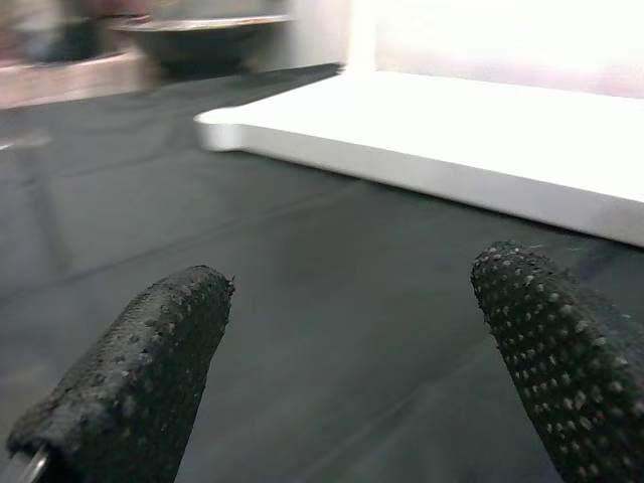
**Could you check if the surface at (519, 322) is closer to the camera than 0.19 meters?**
Yep

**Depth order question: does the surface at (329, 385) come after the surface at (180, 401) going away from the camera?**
Yep

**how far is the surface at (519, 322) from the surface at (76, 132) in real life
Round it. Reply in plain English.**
A string stretched from the surface at (76, 132) to the surface at (519, 322) would measure 0.57 meters.

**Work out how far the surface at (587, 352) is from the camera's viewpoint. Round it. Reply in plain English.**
Looking through the camera, the surface at (587, 352) is about 0.06 meters away.

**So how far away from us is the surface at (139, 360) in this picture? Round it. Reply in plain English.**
In camera coordinates, the surface at (139, 360) has a depth of 0.06 meters.

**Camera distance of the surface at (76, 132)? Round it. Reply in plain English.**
Looking through the camera, the surface at (76, 132) is about 0.50 meters away.

